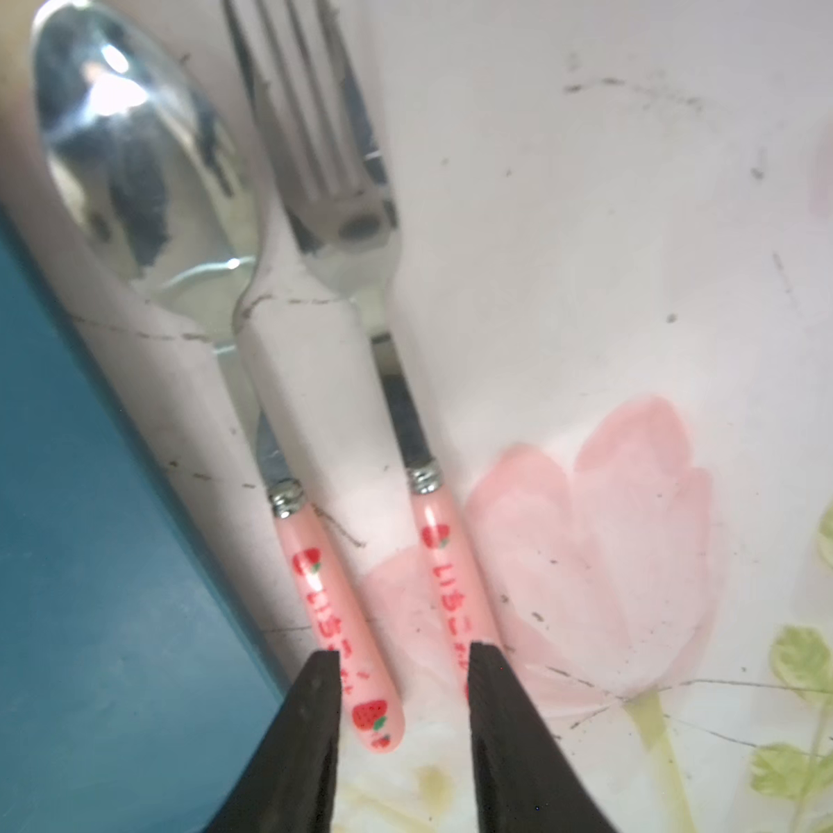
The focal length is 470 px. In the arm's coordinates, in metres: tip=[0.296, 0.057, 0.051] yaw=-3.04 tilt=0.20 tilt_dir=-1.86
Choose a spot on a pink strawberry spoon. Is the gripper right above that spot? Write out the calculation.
Pink strawberry spoon: pixel (323, 591)
Spot straight below the gripper: (391, 562)
Offset right in the picture ≈ -0.018 m
Offset up in the picture ≈ 0.000 m
Picture right, in the arm's axes = (cos(yaw), sin(yaw)) = (cos(-3.04), sin(-3.04)) = (-0.995, -0.101)
Picture up, in the arm's axes = (-sin(yaw), cos(yaw)) = (0.101, -0.995)
Move = offset right × picture right + offset up × picture up = -0.018 × (-0.995, -0.101) + 0.000 × (0.101, -0.995) = (0.018, 0.002) m
New position = tip + move = (0.296, 0.057) + (0.018, 0.002) = (0.314, 0.059) m
Length of the move = √(0.018² + 0.002²) = 0.018 m
Lined up (within 0.02 m)? 0.018 < 0.02, so yes
